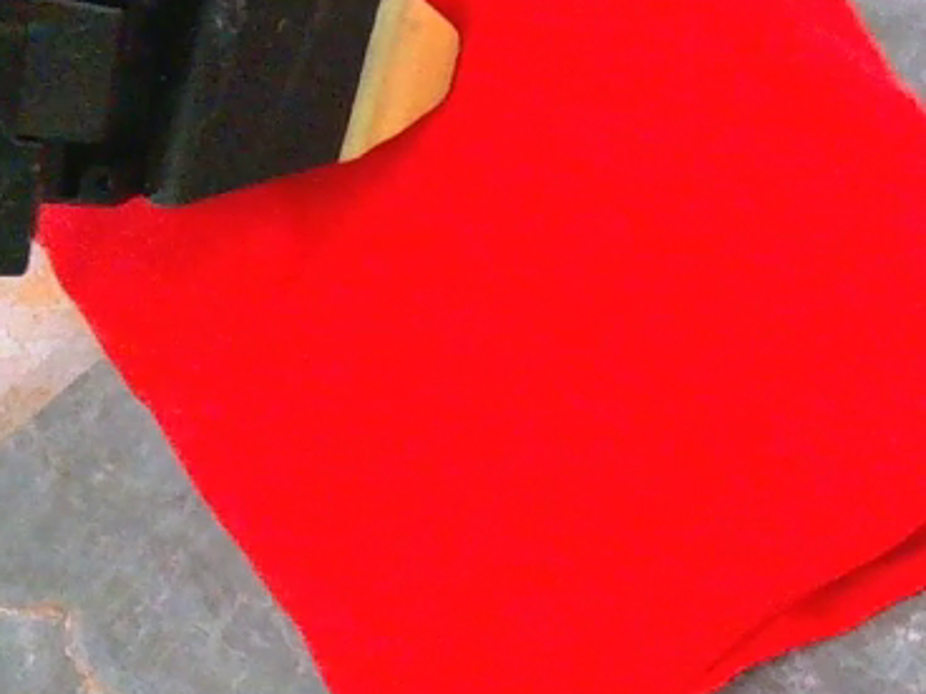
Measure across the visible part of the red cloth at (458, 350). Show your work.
Actual span ≈ 18.0 cm
Endpoints: (212, 503), (894, 80)
Span in the image = √((894 − 212)² + (503 − 80)²) = 803 px
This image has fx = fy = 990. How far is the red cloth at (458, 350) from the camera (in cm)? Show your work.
Depth = focal length × actual span ÷ span in the image = 990 × 18.0 ÷ 803 = 22.2 cm
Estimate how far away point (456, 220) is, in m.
0.211
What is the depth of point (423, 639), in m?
0.231
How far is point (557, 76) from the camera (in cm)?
20.5
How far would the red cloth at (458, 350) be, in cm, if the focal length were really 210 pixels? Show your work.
Depth = focal length × actual span ÷ span in the image = 210 × 18.0 ÷ 803 = 4.7 cm
